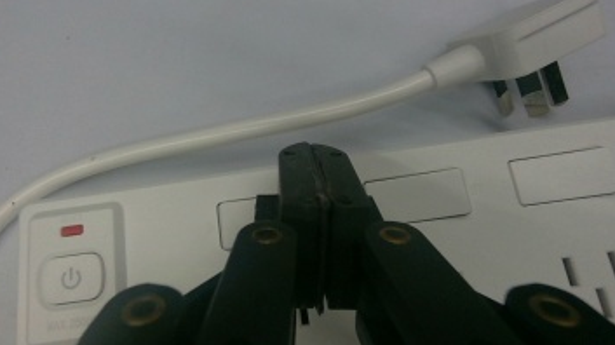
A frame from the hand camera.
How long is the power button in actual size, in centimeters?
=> roughly 1.9 cm
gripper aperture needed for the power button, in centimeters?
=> roughly 1.3 cm
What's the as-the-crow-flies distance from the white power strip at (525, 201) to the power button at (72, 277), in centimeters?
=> roughly 13.2 cm
